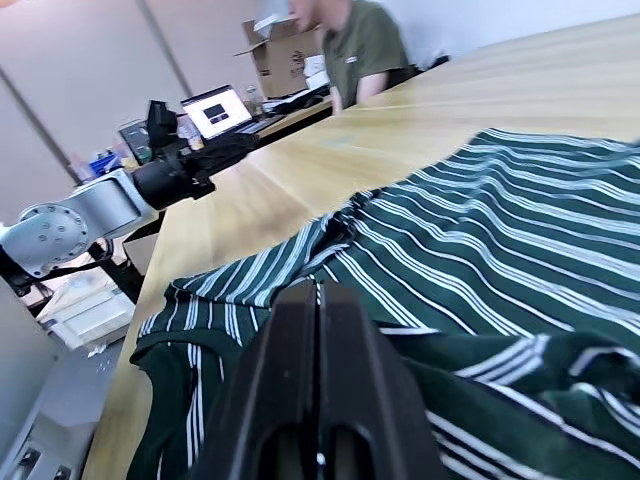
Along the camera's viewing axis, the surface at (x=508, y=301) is 16.5 cm out.
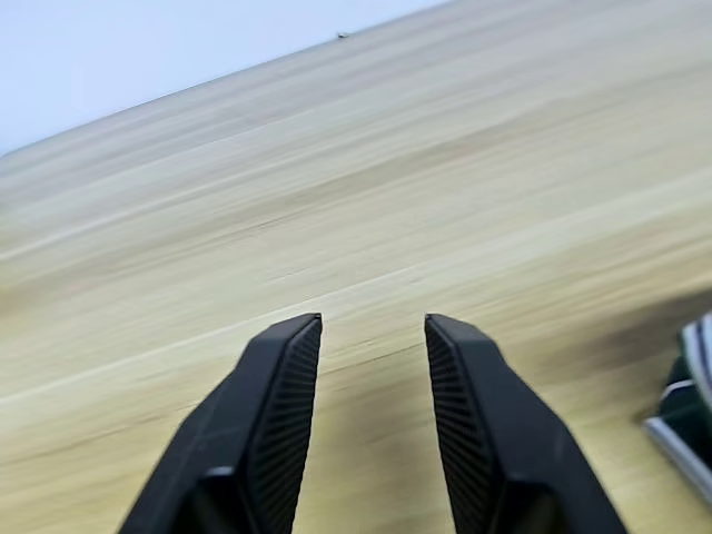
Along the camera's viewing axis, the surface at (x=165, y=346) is 19.1 cm out.
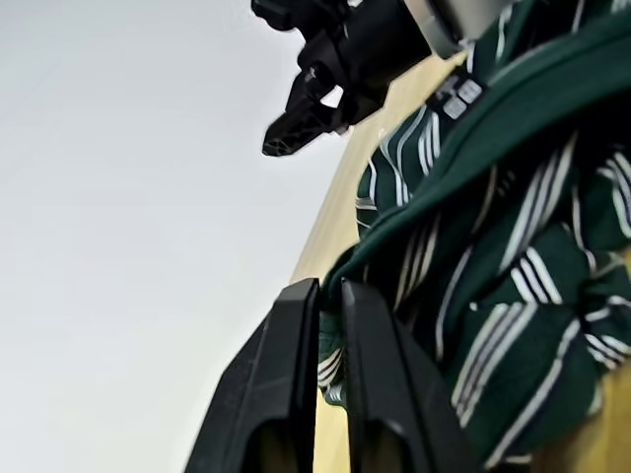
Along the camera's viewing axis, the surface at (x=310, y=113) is 19.1 cm out.
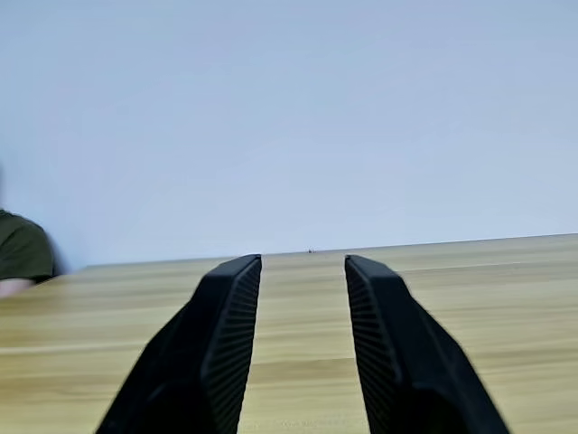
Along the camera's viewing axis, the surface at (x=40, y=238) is 71.4 cm out.
